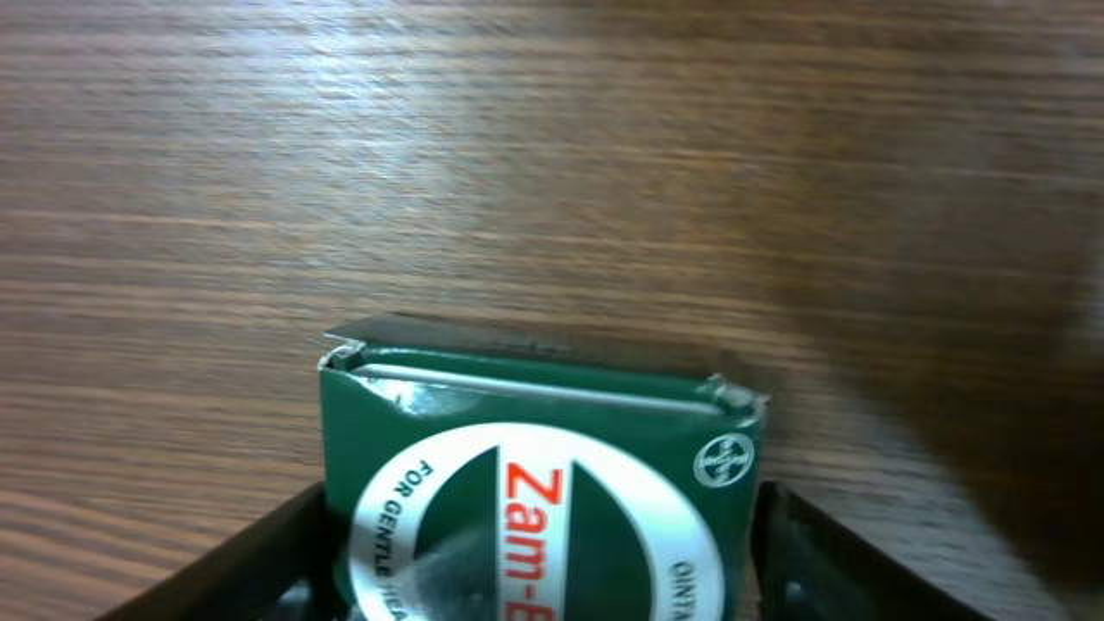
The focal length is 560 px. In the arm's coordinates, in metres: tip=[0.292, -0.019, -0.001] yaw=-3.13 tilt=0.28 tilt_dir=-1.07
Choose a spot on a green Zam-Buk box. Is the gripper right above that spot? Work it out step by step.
Green Zam-Buk box: at (542, 454)
Going straight down, the gripper lands at: (547, 509)
Offset right in the image ≈ 0.001 m
Offset up in the image ≈ 0.020 m
Image right, in the arm's axes = (cos(yaw), sin(yaw)) = (cos(-3.13), sin(-3.13)) = (-1.000, -0.012)
Image up, in the arm's axes = (-sin(yaw), cos(yaw)) = (0.012, -1.000)
Move = offset right * image right + offset up * image up = 0.001 * (-1.000, -0.012) + 0.020 * (0.012, -1.000) = (-0.001, -0.020) m
New position = tip + move = (0.292, -0.019) + (-0.001, -0.020) = (0.291, -0.039) m
Distance to move = sqrt((-0.001)^2 + (-0.020)^2) = 0.02002 m
Lined up (within 0.02 m)? 0.02002 >= 0.02, so no
